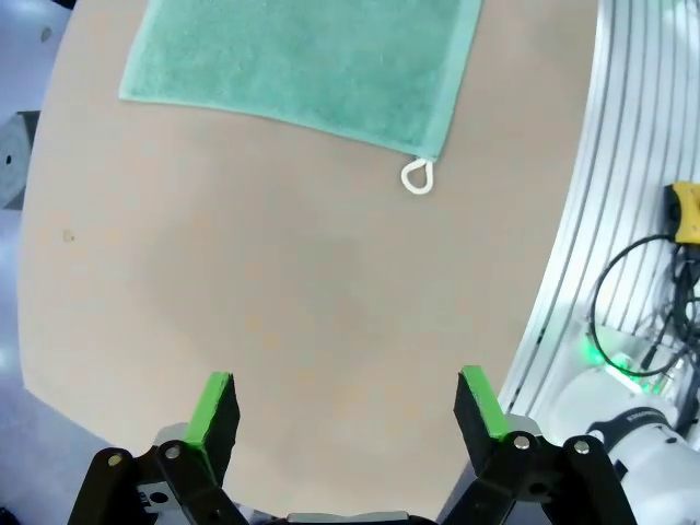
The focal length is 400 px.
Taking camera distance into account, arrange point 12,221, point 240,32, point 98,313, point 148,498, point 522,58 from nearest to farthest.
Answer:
point 148,498 < point 522,58 < point 240,32 < point 98,313 < point 12,221

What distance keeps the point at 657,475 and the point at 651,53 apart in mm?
542

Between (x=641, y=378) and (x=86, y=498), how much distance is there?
1.837ft

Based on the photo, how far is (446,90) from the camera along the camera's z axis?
0.313 metres

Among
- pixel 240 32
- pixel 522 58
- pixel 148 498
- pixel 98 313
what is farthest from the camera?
pixel 98 313

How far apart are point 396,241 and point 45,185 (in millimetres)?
416

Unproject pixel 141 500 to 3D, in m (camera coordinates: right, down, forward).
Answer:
(-0.056, 0.062, 0.084)

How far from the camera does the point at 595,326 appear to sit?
458 millimetres

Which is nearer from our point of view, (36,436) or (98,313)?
(98,313)

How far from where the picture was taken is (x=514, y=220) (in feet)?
1.064

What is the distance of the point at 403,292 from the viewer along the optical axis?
13.59 inches

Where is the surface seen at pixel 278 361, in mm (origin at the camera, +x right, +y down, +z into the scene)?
(-68, 88, 369)

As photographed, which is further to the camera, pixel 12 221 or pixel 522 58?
pixel 12 221

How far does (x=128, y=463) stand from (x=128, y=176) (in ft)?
1.162

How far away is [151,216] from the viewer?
0.361 meters

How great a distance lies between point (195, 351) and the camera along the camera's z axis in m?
0.378

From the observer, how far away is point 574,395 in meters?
0.443

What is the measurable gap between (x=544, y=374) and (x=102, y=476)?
0.525m

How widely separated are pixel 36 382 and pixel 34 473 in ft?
7.138

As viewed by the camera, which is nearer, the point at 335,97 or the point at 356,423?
the point at 335,97

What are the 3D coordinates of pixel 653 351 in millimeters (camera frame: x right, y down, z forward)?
(404, 110, 410)

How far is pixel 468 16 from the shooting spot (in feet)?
0.980

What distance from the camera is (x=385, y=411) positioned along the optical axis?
36.5cm
